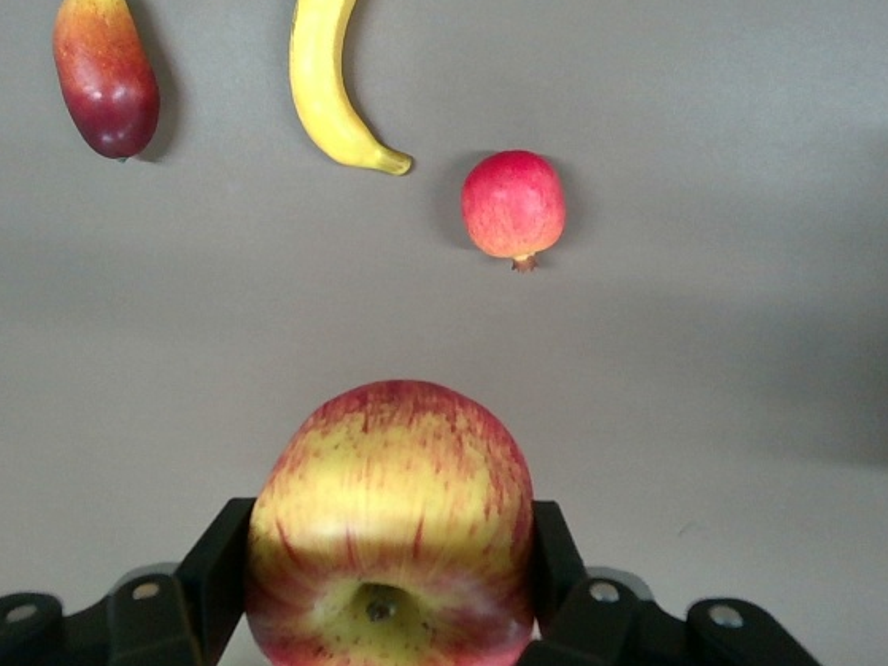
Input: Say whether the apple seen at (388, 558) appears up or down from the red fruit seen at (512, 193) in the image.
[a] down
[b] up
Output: a
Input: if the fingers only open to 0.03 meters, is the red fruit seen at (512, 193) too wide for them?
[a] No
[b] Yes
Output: b
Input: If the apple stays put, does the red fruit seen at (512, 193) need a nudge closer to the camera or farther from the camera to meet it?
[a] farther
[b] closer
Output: b
